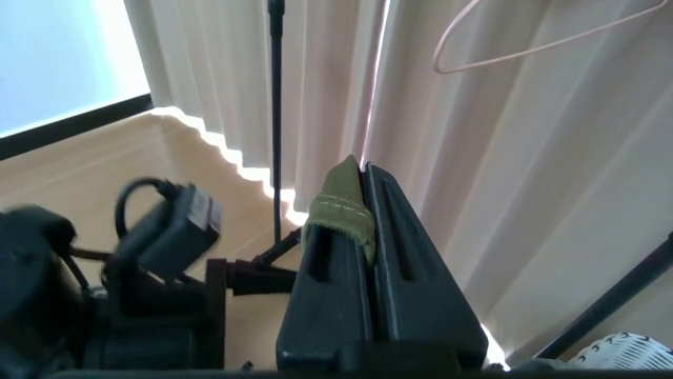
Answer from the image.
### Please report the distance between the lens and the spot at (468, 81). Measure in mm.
583mm

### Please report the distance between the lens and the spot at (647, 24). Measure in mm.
411mm

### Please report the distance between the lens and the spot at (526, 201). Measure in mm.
653mm

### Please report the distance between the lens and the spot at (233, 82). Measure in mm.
1010mm

